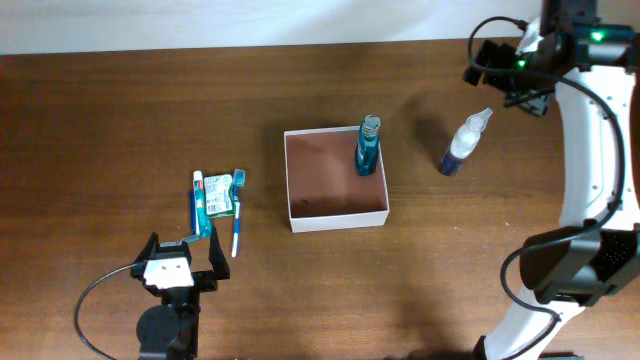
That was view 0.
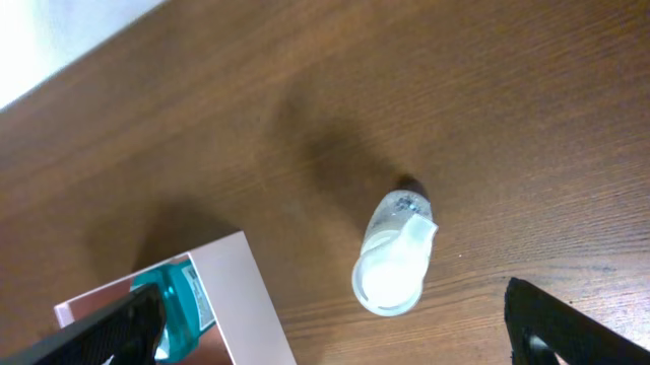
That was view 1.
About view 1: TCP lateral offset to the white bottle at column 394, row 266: 3.6 centimetres right
